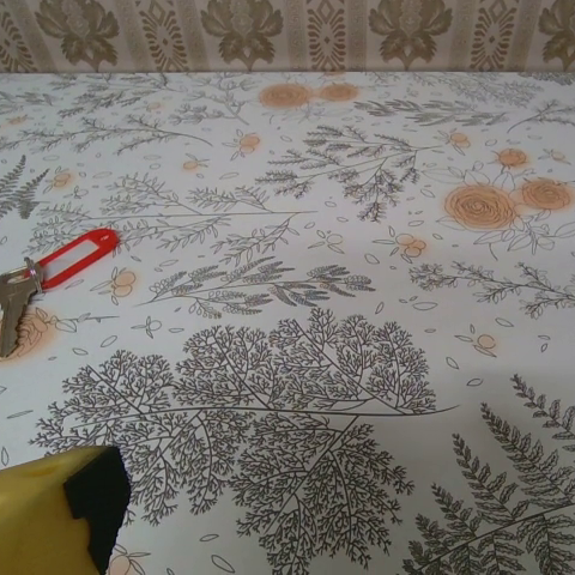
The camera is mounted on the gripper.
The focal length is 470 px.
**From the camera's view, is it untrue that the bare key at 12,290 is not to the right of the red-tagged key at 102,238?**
no

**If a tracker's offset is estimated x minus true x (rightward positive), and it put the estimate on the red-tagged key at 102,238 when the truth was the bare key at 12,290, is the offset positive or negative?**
positive

